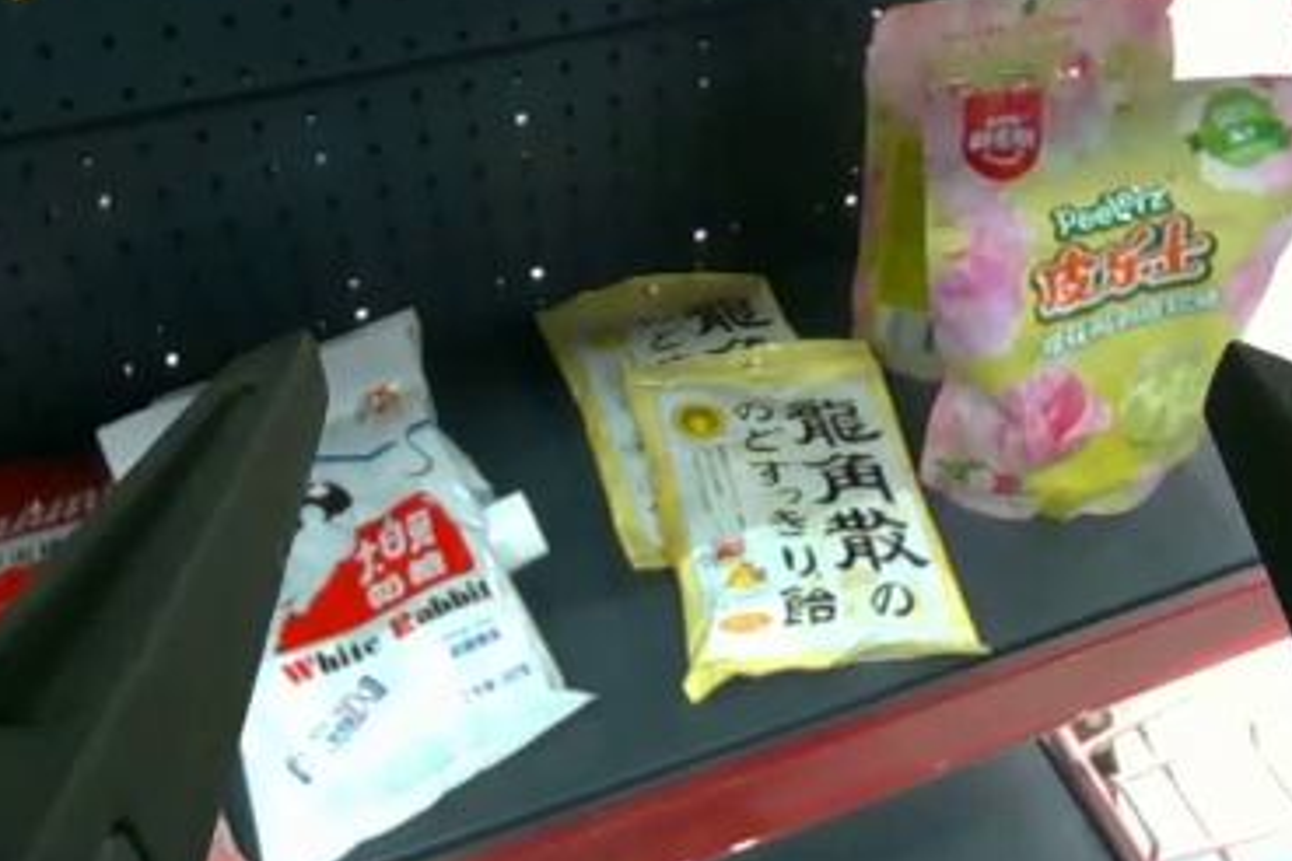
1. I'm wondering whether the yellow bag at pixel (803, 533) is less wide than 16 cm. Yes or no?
yes
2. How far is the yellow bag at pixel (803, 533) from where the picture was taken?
52.0 cm
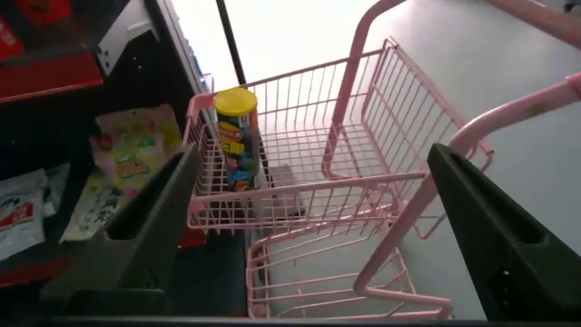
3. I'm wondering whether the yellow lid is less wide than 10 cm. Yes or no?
yes
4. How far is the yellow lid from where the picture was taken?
47.4 cm
